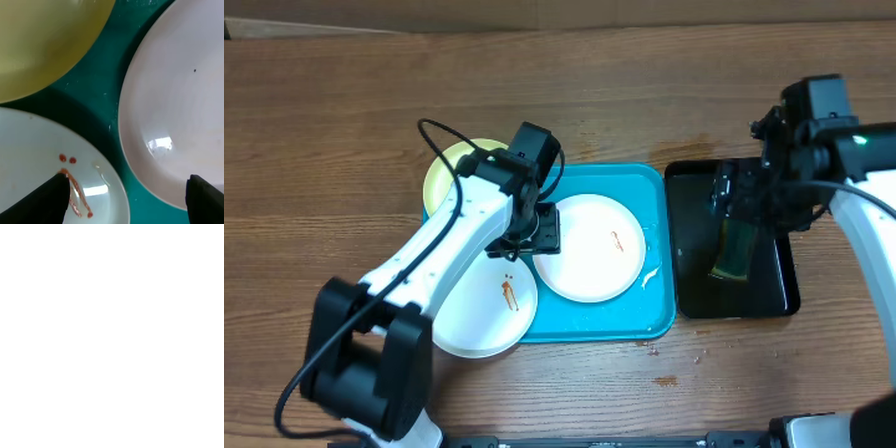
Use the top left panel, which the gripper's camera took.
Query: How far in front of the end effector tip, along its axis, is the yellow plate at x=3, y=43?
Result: About 5.7 cm, forward only.
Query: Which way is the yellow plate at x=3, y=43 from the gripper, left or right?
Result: Left for the yellow plate at x=3, y=43.
